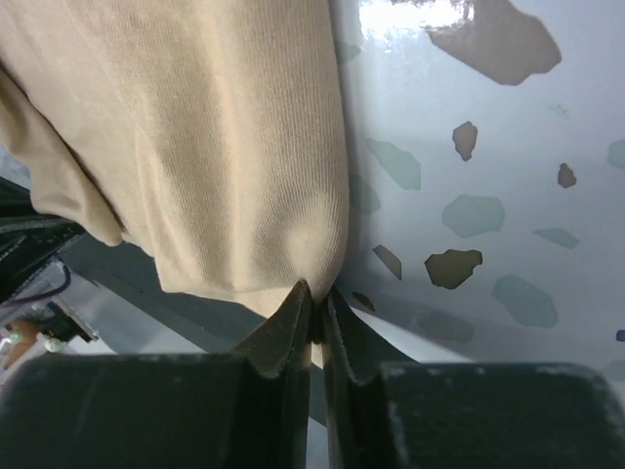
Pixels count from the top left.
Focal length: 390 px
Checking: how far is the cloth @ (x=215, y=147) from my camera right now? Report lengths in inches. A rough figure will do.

approximately 5 in

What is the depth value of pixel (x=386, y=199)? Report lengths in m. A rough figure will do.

approximately 0.10 m

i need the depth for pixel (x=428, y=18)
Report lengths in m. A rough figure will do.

approximately 0.07 m

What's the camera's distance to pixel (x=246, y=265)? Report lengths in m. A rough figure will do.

approximately 0.14 m

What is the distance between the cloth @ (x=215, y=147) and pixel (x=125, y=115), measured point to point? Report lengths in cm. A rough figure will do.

approximately 6 cm

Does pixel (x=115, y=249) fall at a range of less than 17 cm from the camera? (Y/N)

N

